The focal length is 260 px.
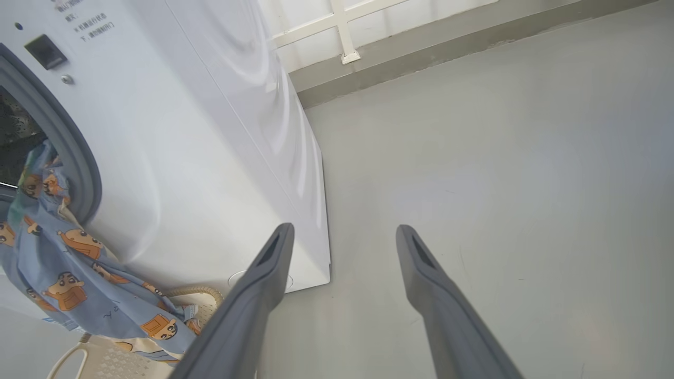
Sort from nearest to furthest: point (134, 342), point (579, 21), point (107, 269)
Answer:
point (107, 269) → point (134, 342) → point (579, 21)

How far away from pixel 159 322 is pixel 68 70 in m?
0.324

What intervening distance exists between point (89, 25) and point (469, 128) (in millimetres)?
648

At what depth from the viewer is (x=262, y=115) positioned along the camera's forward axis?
0.336m

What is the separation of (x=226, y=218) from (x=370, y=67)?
2.335 feet

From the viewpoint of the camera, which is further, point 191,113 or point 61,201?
point 61,201

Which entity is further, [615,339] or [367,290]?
[367,290]

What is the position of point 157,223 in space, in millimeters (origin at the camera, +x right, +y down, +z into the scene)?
(-210, 43, 298)

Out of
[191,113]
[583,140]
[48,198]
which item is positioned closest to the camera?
[191,113]

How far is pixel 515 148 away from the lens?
1.700 feet

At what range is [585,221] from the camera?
14.85 inches

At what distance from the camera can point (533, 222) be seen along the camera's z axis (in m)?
0.408

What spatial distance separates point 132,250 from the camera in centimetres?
34.1

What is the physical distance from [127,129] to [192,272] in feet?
0.791

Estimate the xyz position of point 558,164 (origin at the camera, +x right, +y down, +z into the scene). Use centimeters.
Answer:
(40.3, -4.2, 45.8)

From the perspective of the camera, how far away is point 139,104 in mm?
201

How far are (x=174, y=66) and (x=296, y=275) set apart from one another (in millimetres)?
333

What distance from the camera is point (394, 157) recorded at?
2.032 ft

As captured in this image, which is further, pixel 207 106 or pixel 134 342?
pixel 134 342

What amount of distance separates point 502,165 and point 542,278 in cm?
23.2

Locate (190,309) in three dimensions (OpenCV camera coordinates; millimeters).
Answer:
(-227, 189, 393)

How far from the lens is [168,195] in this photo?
26.8 centimetres

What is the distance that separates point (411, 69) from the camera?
2.723ft
